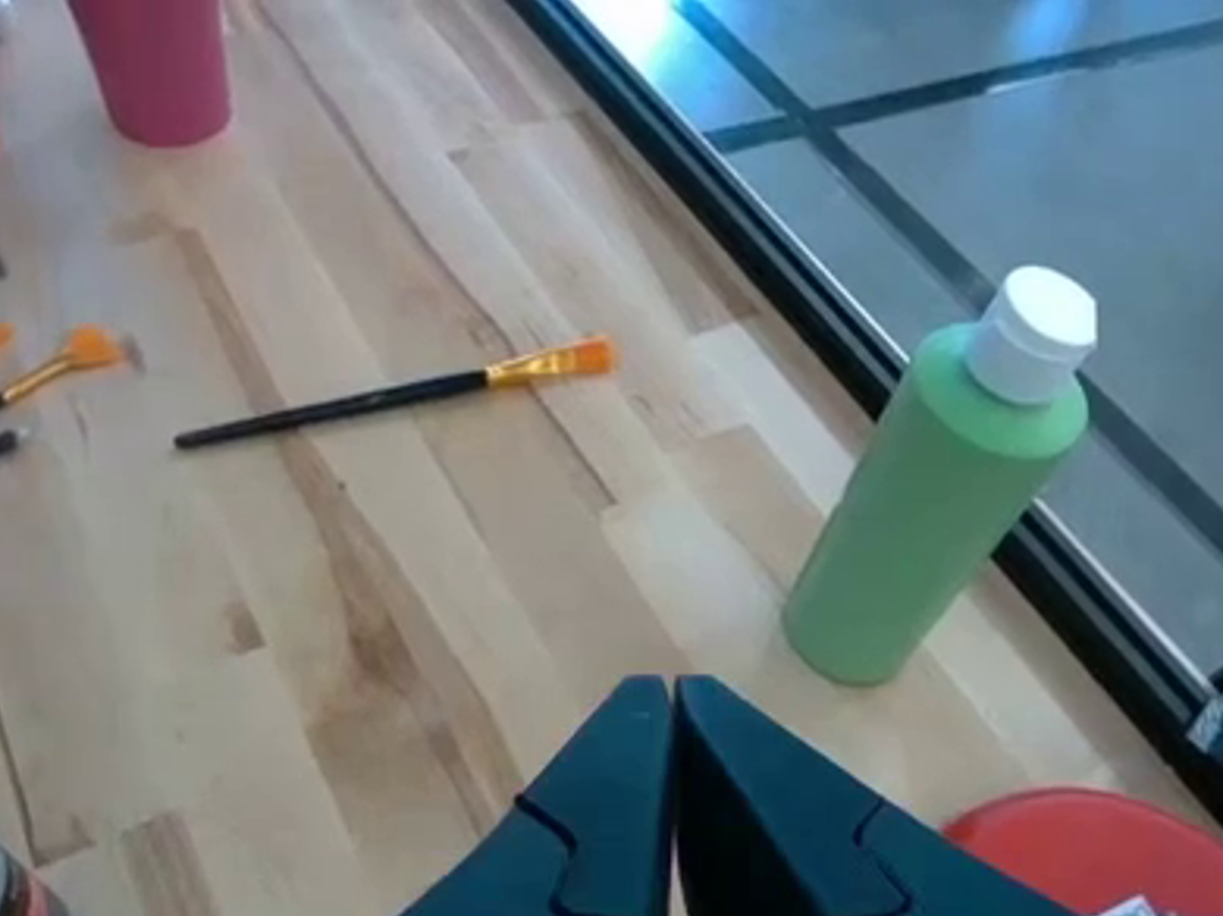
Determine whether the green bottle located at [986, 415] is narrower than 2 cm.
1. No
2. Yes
1.

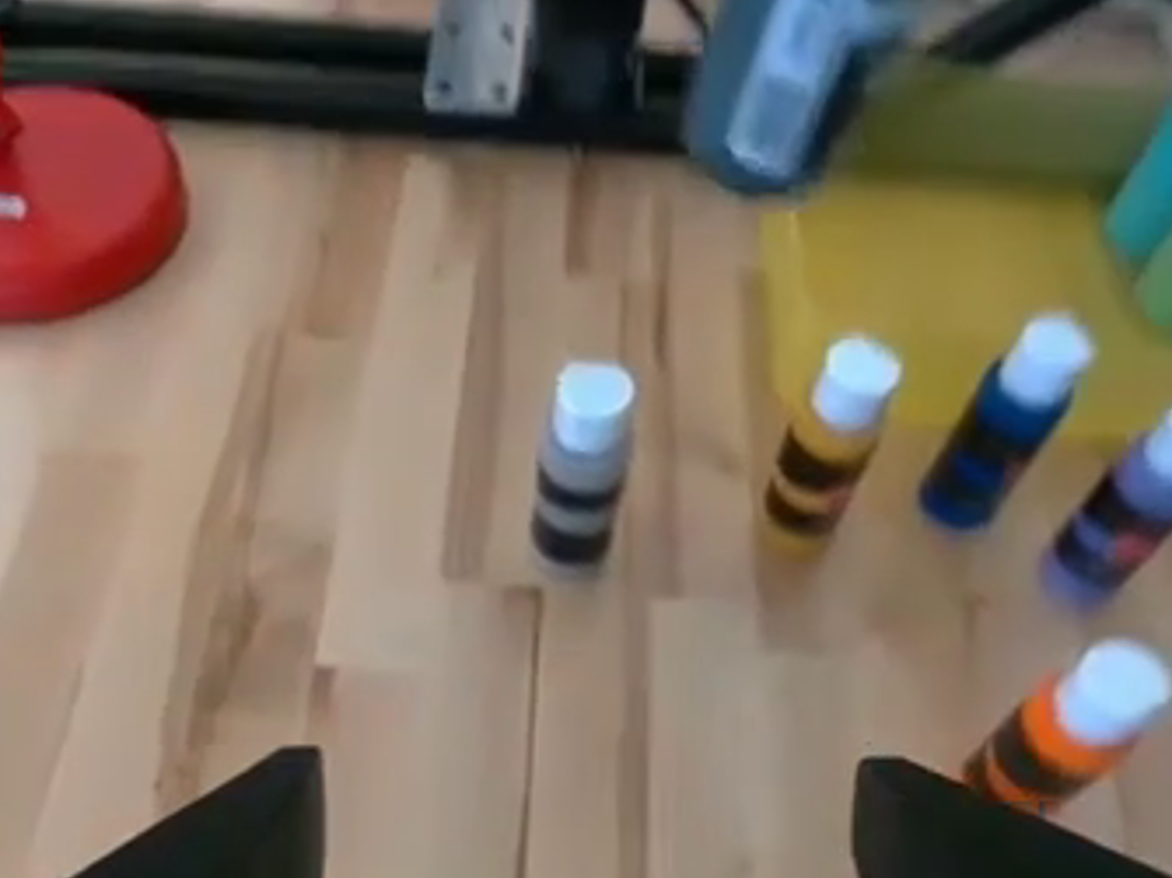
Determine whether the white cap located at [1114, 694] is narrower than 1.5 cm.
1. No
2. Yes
1.

